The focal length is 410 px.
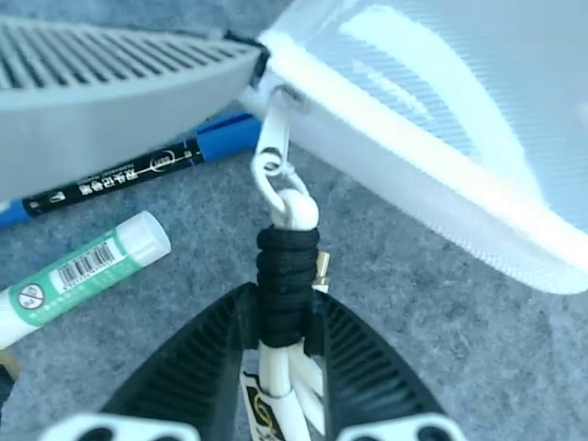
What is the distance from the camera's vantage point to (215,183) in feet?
0.607

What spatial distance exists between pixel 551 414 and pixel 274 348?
14.4 cm

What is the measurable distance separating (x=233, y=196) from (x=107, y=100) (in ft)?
0.369

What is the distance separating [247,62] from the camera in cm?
10.5

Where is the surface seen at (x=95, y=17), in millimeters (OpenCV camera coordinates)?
(-92, -88, 181)

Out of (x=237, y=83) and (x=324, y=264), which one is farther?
(x=324, y=264)

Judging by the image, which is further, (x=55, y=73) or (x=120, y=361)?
(x=120, y=361)

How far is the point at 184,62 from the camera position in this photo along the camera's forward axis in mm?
92

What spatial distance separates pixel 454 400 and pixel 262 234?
12.4 centimetres

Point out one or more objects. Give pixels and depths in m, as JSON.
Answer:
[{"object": "round green-and-white glue stick", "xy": [84, 277], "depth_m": 0.162}]

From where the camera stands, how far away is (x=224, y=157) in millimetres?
186

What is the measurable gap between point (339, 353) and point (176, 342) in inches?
1.54

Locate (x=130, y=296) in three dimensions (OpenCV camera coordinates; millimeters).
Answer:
(-76, 33, 180)

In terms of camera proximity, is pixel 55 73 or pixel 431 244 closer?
pixel 55 73

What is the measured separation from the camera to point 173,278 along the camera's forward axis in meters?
0.181

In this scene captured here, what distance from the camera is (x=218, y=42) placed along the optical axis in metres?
0.104

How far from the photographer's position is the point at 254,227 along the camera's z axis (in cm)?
18.5

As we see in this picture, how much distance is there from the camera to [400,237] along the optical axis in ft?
0.616
